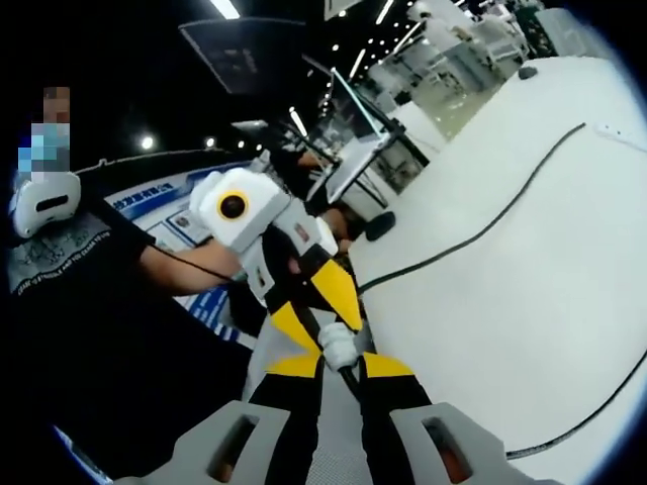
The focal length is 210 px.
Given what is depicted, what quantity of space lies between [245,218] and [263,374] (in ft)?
0.76

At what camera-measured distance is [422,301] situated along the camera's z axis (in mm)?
304

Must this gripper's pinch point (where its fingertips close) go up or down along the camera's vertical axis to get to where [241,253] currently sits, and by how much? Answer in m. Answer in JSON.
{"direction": "up", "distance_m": 0.060}

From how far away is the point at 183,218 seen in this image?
5.588 feet

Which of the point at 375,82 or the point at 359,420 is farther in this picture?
the point at 375,82

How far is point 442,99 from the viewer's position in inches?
115.59

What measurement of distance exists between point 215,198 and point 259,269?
7.2 centimetres

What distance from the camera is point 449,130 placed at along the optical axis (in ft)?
7.20

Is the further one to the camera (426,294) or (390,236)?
(390,236)

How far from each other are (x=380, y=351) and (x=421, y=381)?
0.10 meters

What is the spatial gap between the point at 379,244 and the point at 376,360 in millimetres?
441

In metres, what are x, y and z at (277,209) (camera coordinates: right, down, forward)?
(-0.049, -0.037, 0.183)

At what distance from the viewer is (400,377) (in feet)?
0.25

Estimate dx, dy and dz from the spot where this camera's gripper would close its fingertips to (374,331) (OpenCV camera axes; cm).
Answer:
(6.8, 7.7, 22.0)

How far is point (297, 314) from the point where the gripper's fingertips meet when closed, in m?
0.04

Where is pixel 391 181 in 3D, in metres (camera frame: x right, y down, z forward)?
(0.759, -0.900, 2.577)

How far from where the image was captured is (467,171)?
0.39m

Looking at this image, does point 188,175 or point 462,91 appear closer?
point 188,175

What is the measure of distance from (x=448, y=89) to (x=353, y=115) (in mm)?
4251

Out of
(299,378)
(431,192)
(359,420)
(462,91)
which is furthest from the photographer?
(462,91)

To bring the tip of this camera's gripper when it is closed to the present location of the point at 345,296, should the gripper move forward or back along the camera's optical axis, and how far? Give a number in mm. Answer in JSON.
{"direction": "forward", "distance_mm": 31}

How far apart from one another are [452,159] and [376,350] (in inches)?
19.63

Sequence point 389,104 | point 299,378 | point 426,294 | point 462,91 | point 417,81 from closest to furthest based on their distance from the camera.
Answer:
point 299,378 < point 426,294 < point 389,104 < point 462,91 < point 417,81

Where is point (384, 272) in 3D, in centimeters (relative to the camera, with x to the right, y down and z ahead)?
(10.8, 4.4, 43.3)

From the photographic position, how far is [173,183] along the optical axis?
1856 millimetres

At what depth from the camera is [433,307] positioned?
27.9 centimetres

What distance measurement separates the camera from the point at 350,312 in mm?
150
